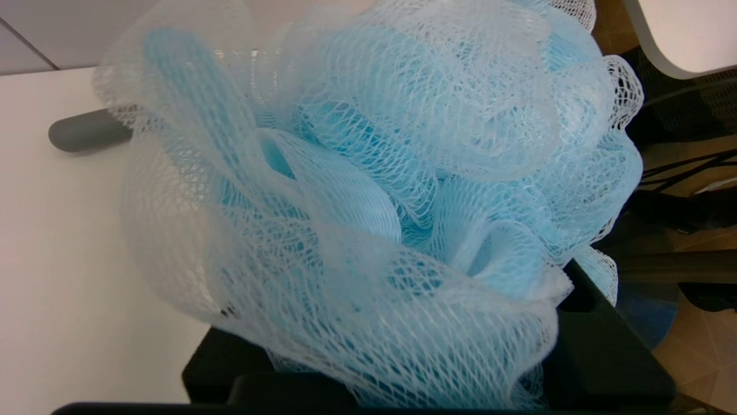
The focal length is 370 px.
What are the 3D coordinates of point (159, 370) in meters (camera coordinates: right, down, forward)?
(-0.153, 0.116, 0.267)

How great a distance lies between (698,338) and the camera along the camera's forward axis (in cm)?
118.2

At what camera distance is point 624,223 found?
114.6cm

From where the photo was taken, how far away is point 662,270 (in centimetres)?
91.1

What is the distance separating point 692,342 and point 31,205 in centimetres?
161.6

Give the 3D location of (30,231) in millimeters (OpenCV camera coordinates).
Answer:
(-247, 16, 268)

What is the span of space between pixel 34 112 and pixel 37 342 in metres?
0.17

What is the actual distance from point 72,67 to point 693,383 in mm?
1641

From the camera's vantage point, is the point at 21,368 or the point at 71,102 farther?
the point at 71,102

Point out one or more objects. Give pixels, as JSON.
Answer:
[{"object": "pouf", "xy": [374, 191]}]

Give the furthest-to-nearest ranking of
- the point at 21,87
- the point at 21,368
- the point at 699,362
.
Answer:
the point at 699,362
the point at 21,87
the point at 21,368

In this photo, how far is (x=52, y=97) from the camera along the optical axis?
281 mm

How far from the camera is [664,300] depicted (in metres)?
1.15

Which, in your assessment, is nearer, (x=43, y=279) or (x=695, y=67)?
(x=43, y=279)

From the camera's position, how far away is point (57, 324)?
260mm

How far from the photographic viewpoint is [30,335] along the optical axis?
0.26 m

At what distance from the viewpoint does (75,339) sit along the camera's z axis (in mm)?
261

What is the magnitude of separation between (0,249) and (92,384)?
11.5 centimetres
